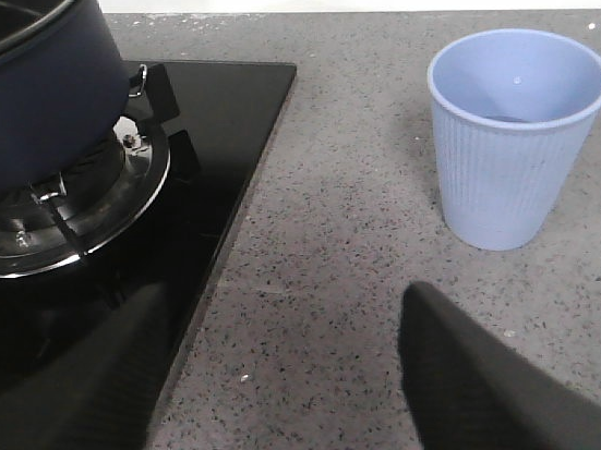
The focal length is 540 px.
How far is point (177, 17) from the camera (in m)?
0.581
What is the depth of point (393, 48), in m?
0.483
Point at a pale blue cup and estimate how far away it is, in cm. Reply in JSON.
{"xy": [515, 134], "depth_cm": 23.3}
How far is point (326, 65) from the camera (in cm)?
48.0
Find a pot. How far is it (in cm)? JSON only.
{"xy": [14, 90], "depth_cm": 28.0}
